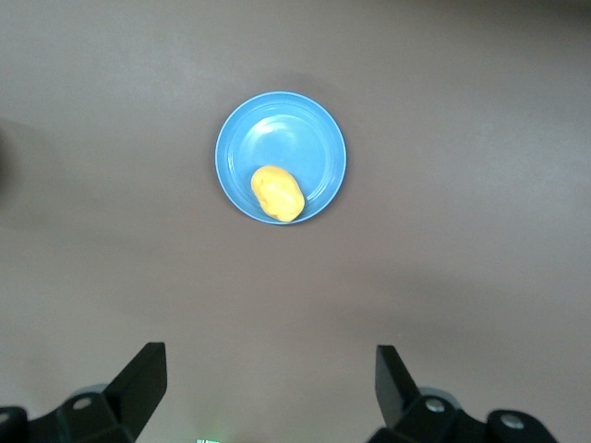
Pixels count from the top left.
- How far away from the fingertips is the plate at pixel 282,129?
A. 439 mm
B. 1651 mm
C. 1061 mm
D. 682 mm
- A.
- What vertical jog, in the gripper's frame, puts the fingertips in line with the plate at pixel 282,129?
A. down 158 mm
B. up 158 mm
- B.
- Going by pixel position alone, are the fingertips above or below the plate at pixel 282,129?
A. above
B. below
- B.
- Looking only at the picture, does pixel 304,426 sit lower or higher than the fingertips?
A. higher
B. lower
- B.
